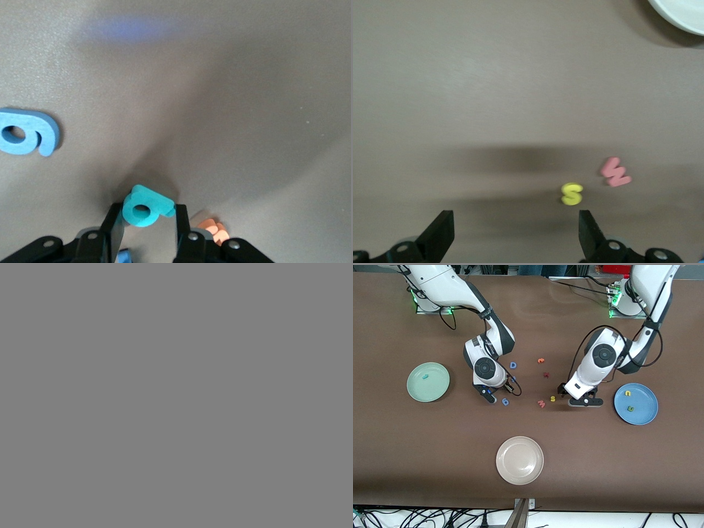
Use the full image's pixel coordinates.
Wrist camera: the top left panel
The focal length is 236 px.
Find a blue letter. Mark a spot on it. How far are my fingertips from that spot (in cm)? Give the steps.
Where the fingertips would meet: at (150, 218), depth ≈ 16.4 cm
Blue letter: at (23, 132), depth ≈ 13.1 cm
Ahead = object depth − fingertip depth = 13.1 − 16.4 = -3.3 cm
Right of the fingertips ≈ -6.9 cm
Down from the fingertips ≈ -6.0 cm
Distance = √(ahead² + right² + down²) = √((-3.3)² + (-6.9)² + (-6.0)²) = 9.7 cm
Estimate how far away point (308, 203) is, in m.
0.174
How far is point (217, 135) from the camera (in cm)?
14.7
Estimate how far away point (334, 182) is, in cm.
17.1
